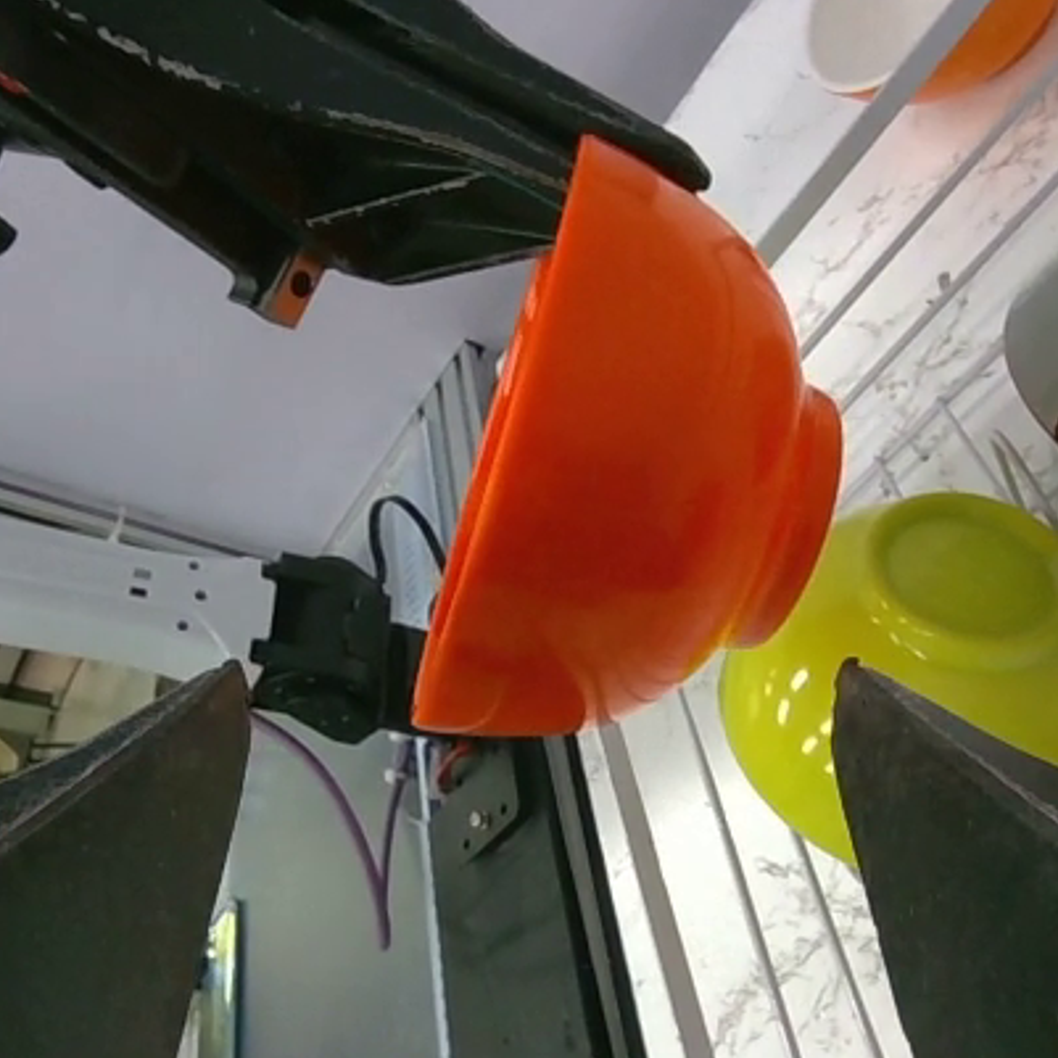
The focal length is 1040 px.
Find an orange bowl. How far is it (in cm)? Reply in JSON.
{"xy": [647, 507], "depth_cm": 15.2}
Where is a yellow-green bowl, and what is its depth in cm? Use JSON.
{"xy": [959, 597], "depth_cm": 24.2}
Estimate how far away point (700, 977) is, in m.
0.420
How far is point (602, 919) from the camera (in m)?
0.484
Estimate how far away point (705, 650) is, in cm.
17.5
